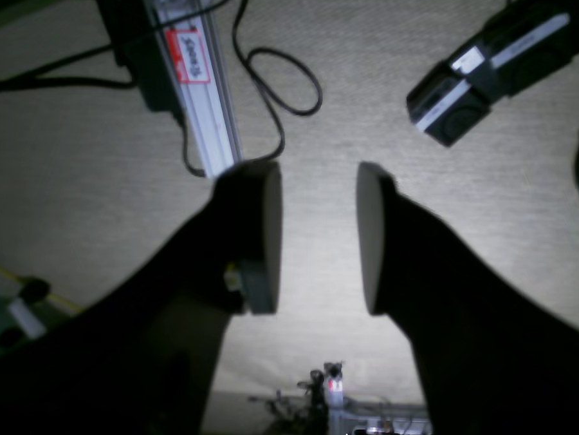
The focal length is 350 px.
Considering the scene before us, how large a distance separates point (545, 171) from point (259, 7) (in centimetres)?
64.5

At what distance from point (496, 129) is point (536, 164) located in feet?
0.43

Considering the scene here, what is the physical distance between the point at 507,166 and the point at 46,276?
50.54 inches

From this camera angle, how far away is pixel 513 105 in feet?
2.02

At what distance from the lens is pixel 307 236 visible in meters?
0.91

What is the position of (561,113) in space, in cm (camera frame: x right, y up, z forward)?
(50.4, 19.3, 61.0)

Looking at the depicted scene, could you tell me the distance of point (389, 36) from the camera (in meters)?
0.59

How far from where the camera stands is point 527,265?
87.6 cm

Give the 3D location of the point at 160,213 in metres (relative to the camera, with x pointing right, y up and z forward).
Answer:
(-0.323, 0.010, 0.922)

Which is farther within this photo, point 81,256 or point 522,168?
point 81,256

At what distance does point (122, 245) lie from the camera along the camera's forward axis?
3.301 ft

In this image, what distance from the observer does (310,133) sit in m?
0.72

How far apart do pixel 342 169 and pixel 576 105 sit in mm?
451

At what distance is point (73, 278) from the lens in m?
1.12

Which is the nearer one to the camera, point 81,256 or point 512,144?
point 512,144

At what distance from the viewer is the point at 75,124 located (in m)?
0.78

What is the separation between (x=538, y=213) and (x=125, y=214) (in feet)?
3.29

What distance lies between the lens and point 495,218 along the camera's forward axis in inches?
30.90

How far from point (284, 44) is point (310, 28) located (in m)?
0.05

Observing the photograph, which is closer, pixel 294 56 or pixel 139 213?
pixel 294 56

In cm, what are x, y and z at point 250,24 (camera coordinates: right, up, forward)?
(-6.5, 33.0, 61.0)
